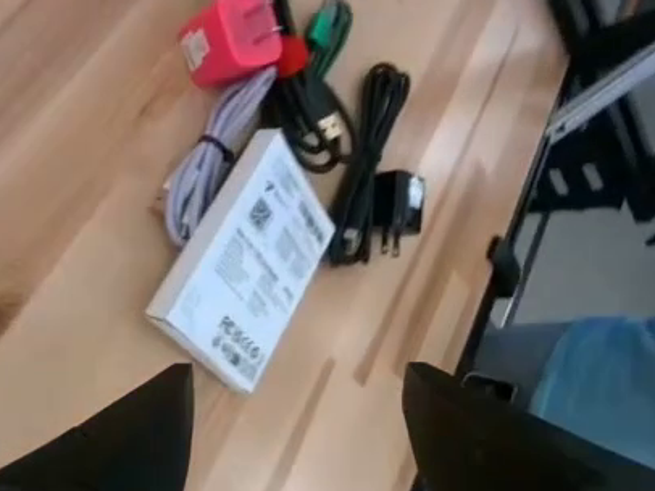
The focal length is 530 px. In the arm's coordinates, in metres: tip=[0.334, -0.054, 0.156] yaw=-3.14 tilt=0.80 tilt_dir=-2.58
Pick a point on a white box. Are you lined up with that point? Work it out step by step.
White box: at (223, 306)
Going straight down, the gripper lands at: (41, 352)
Gap right in the image: about 0.076 m
Gap up in the image: about 0.021 m
Image right, in the arm's axes = (cos(yaw), sin(yaw)) = (cos(-3.14), sin(-3.14)) = (-1.000, -0.002)
Image up, in the arm's axes = (-sin(yaw), cos(yaw)) = (0.002, -1.000)
Move = gap right * image right + gap up * image up = 0.076 * (-1.000, -0.002) + 0.021 * (0.002, -1.000) = (-0.076, -0.021) m
Target = tip + move = (0.334, -0.054) + (-0.076, -0.021) = (0.258, -0.075) m
Length of the move = sqrt((-0.076)^2 + (-0.021)^2) = 0.079 m
Lined up (within 0.02 m)? 0.079 >= 0.02, so no
